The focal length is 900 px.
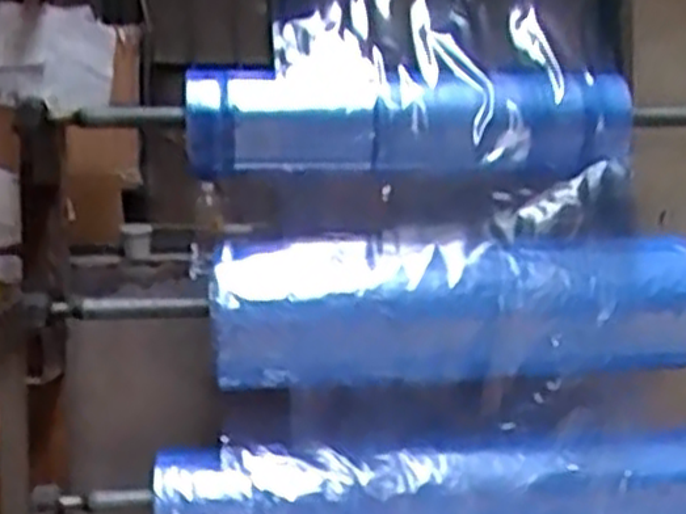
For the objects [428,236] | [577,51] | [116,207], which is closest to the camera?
[428,236]

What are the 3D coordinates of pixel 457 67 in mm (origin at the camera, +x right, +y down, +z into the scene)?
(232, -384, 1816)

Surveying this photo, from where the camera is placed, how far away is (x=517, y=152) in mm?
1799

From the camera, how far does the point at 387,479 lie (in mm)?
1794

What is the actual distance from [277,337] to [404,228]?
12.92 inches

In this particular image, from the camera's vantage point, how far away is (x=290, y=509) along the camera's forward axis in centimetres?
174.8

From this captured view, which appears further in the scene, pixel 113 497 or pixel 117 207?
pixel 117 207

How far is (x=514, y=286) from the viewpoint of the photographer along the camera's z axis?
178.6cm

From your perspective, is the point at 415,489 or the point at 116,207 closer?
the point at 415,489

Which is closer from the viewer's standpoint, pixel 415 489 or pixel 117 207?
pixel 415 489

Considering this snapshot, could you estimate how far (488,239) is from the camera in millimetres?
1788

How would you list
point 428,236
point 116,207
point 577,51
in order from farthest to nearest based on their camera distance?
point 116,207
point 577,51
point 428,236

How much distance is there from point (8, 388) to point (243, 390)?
47.4cm

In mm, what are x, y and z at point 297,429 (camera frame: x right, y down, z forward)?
(-91, 344, 1792)

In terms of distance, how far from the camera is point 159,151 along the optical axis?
2260mm

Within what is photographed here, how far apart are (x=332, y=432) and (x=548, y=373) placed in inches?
17.85

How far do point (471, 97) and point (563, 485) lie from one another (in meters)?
0.819

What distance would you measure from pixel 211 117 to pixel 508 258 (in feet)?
2.129

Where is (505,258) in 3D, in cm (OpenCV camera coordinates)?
(32.8, 0.4, 180.4)

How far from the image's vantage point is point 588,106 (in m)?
1.781

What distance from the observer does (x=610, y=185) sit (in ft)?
5.956

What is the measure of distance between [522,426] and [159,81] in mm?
1239

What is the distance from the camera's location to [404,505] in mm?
1806
